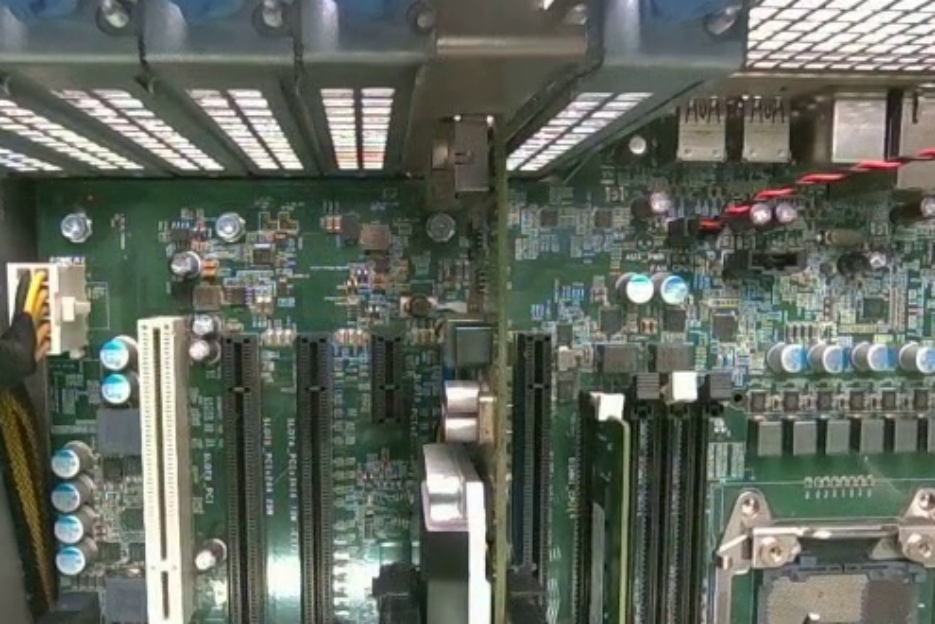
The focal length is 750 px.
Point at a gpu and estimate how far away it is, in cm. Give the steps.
Location: (452, 562)
Endpoints: (423, 616), (489, 614)
Size in pixels = sqrt((489 - 423)**2 + (616 - 614)**2) = 66 px
Real size ~ 1.2 cm
Distance = focal length * real size / size in pixels = 750 * 1.2 / 66 = 13.6 cm
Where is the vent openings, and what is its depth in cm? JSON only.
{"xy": [361, 125], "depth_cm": 14.0}
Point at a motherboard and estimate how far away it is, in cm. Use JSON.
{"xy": [323, 260], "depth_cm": 20.9}
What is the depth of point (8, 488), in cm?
19.6
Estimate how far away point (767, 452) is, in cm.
21.6
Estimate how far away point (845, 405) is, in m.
0.220
